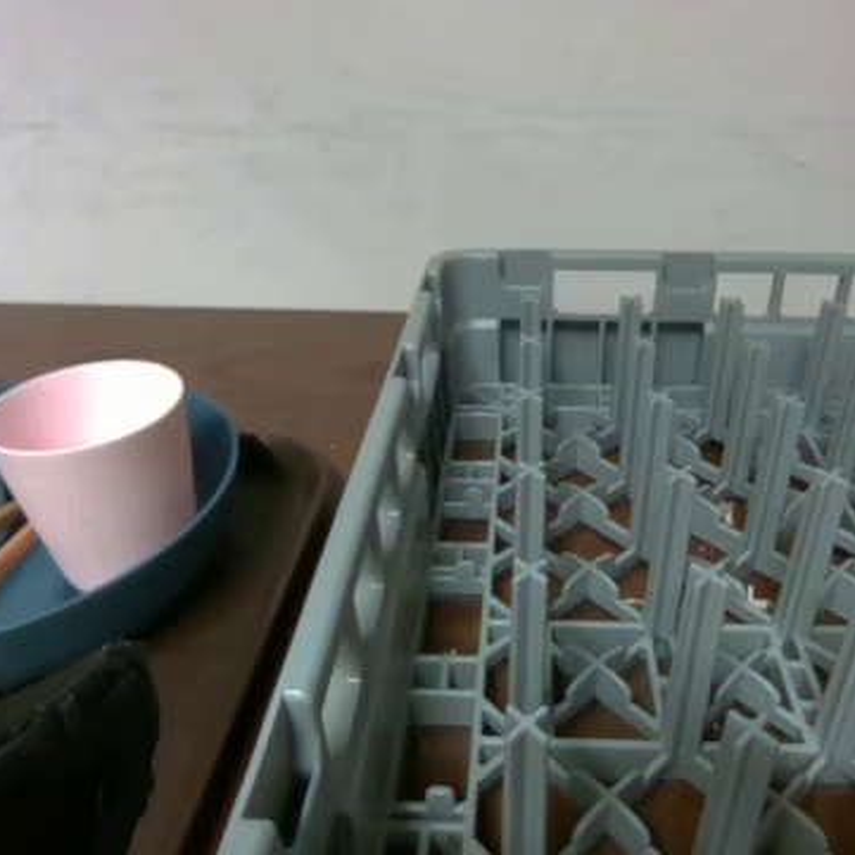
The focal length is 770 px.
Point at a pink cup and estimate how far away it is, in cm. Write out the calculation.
Position in the image: (105, 485)
Edges: (23, 507), (184, 411)
Span in pixels = √((184 − 23)² + (507 − 411)²) = 187 px
True span ≈ 6.9 cm
Distance = focal length × true span / span in pixels = 770 × 6.9 / 187 = 28.4 cm
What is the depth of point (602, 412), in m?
0.448
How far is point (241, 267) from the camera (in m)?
0.602
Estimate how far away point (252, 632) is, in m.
0.317
